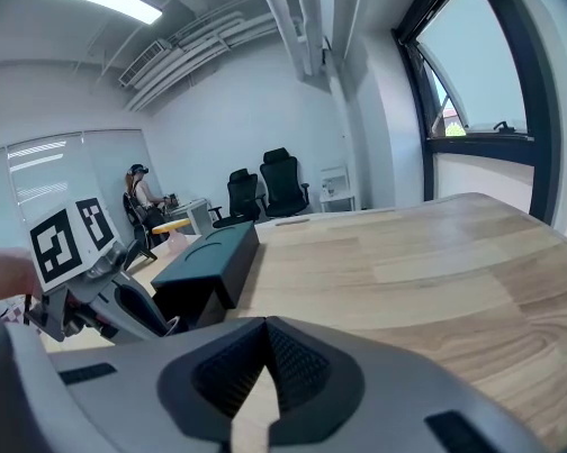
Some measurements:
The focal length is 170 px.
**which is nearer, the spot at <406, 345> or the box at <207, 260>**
The spot at <406, 345>.

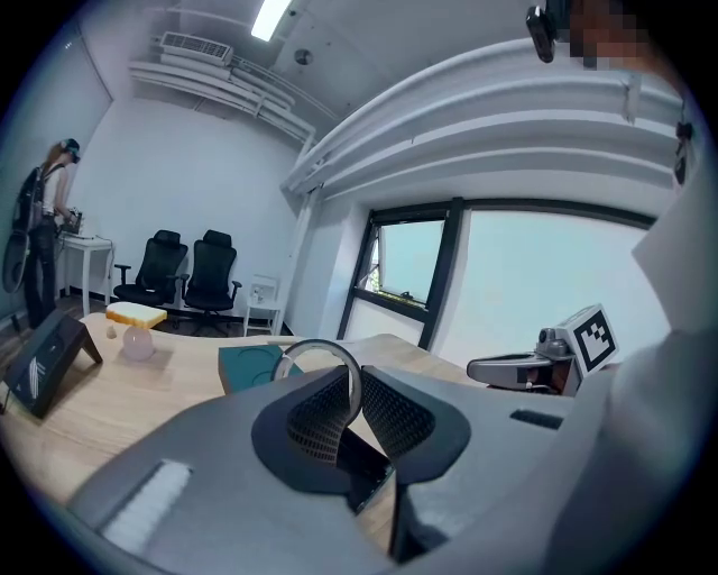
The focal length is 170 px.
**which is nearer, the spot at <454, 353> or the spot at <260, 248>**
The spot at <454, 353>.

